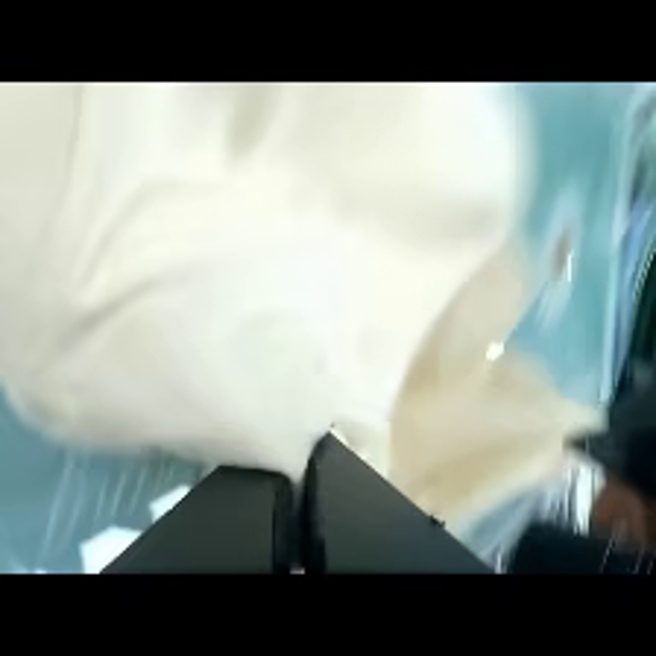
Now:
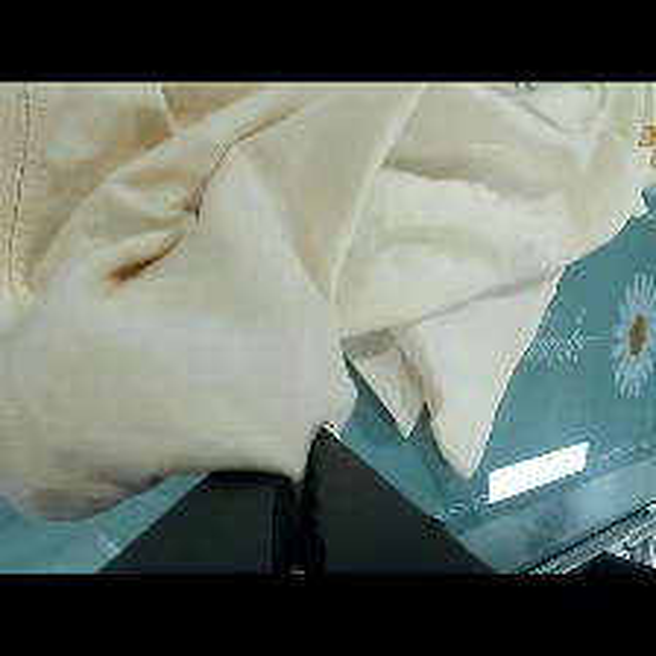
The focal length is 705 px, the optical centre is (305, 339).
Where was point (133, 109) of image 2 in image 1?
out of view
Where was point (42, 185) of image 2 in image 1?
out of view
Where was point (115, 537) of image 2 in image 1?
out of view
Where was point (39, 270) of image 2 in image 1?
out of view
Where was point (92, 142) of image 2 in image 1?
out of view
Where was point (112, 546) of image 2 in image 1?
out of view
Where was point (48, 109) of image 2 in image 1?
out of view
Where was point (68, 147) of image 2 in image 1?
out of view
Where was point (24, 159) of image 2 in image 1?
out of view
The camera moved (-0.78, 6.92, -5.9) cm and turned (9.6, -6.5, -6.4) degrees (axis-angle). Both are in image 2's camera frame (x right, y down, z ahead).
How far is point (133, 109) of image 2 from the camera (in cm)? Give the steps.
Same point in image 1: out of view, so can't triangulate
Depth by eye ≈ 26.3 cm
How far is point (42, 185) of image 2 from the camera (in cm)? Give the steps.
Same point in image 1: out of view, so can't triangulate
Depth by eye ≈ 24.5 cm
